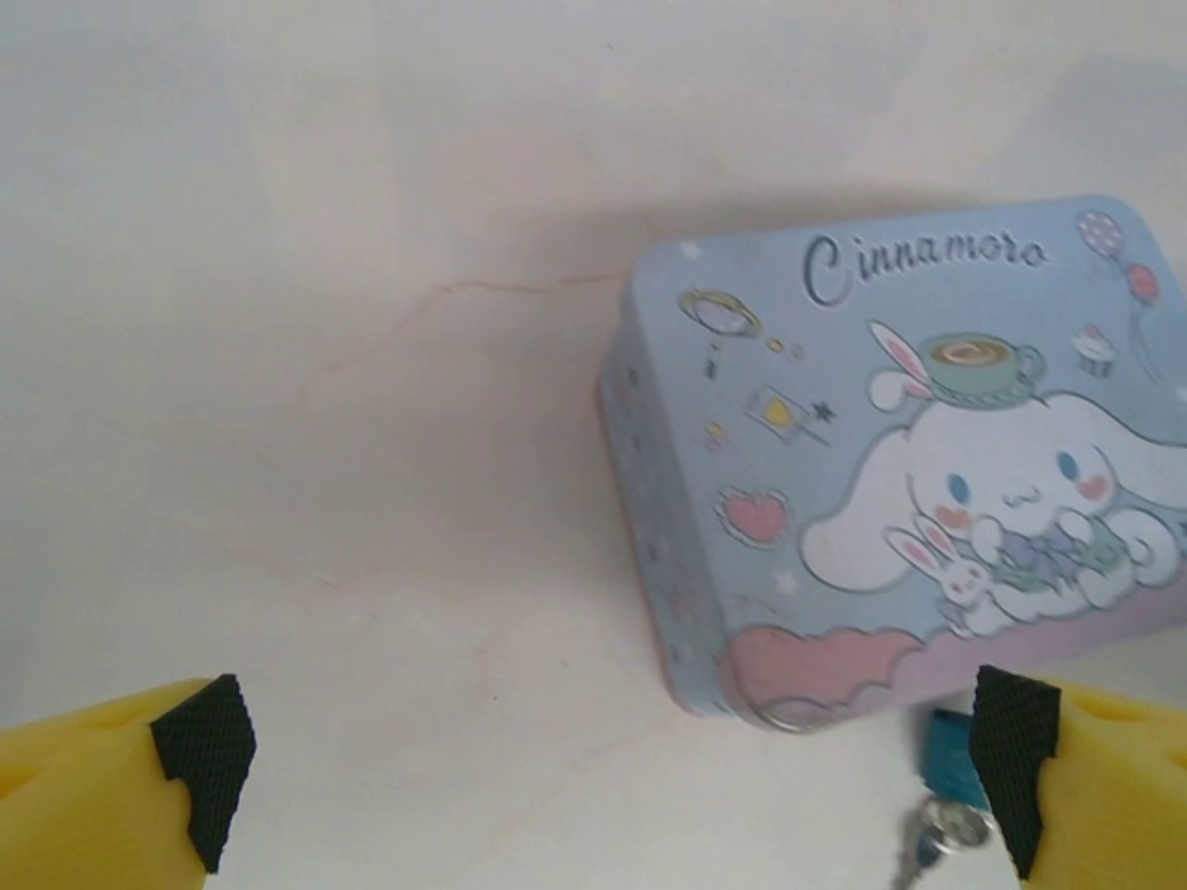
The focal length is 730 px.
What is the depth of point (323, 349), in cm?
25.3
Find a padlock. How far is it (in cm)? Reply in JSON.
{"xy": [952, 757], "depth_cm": 22.8}
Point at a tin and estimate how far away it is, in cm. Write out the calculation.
Position in the image: (891, 464)
Endpoints: (878, 222), (931, 699)
Size in pixels = √((931 − 878)² + (699 − 222)²) = 480 px
Physical size ≈ 13.2 cm
Distance = focal length × physical size / size in pixels = 730 × 13.2 / 480 = 20.1 cm
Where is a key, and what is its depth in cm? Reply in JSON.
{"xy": [922, 853], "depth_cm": 22.6}
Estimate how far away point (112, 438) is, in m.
0.232
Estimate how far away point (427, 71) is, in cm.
30.3
